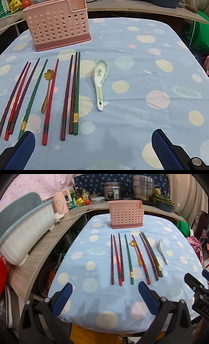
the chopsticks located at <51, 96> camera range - 0.278 metres
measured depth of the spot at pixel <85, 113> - 0.251 metres
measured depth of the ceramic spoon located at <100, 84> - 0.295 metres
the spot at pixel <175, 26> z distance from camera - 0.774 metres
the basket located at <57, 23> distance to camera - 0.381 metres
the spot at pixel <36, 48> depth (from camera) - 0.422 metres
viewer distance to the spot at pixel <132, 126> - 0.227 metres
